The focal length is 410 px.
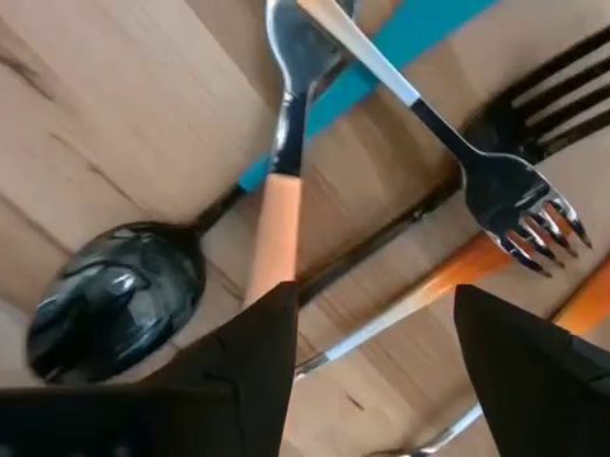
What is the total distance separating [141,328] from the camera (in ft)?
0.459

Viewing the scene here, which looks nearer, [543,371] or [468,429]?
[543,371]

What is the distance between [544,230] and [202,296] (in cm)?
11.7

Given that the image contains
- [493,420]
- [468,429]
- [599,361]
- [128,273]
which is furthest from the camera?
[468,429]

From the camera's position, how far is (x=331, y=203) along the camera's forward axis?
0.134 metres

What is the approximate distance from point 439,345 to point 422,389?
0.86 inches

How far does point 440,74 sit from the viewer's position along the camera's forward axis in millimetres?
113

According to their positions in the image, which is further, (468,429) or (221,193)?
(468,429)

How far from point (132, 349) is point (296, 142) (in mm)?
87

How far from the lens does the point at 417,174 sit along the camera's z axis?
0.412ft

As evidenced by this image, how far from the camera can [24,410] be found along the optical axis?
0.119 ft

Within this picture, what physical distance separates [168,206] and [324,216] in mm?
52

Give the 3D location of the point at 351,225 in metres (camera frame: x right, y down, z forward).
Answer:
(0.016, -0.001, 0.136)

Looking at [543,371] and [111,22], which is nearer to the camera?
[543,371]

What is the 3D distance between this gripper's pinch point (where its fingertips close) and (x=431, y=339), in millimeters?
54

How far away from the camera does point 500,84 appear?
0.112 metres

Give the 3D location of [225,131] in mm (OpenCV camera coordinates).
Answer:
(-24, -30, 129)

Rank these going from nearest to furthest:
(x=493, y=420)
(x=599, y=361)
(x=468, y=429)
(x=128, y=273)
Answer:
(x=599, y=361)
(x=493, y=420)
(x=128, y=273)
(x=468, y=429)

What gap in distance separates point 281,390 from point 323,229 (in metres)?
0.063

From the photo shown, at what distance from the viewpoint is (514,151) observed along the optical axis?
0.115 metres

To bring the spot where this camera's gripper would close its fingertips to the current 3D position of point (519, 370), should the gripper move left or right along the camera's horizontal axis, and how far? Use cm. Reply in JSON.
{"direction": "right", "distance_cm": 1.7}

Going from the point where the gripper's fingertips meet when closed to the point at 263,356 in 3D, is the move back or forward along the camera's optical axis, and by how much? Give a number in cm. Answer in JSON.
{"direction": "back", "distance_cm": 3.6}

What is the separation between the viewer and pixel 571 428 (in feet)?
0.190

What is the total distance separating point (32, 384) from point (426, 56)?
0.653 feet

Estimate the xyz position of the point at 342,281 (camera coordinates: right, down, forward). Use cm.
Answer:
(1.4, 1.8, 14.5)

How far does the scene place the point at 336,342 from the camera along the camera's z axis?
6.11 inches

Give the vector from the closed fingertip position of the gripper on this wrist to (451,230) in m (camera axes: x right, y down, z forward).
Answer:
(0.026, -0.018, 0.024)
